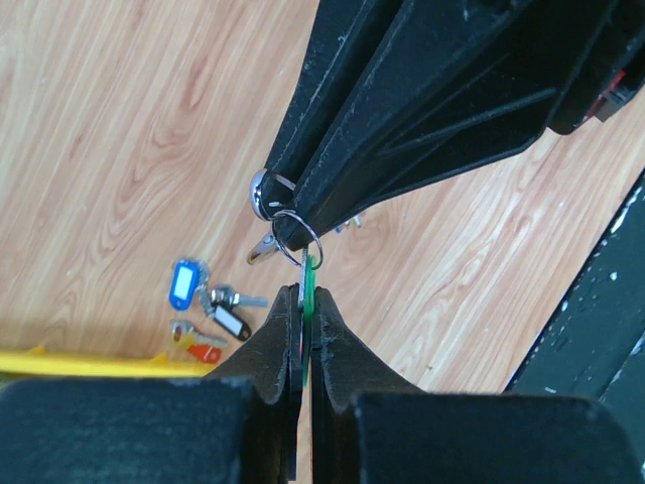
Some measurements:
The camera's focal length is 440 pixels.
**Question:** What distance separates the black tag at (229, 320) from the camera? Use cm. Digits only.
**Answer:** 38.1

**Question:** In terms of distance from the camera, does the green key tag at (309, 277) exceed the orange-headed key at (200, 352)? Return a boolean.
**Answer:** False

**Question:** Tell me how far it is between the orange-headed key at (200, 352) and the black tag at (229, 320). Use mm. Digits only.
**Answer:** 44

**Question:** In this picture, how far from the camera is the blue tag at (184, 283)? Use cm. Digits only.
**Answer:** 38.6

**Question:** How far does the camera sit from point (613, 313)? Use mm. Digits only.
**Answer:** 353

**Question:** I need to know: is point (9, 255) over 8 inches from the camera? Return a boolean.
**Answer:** True

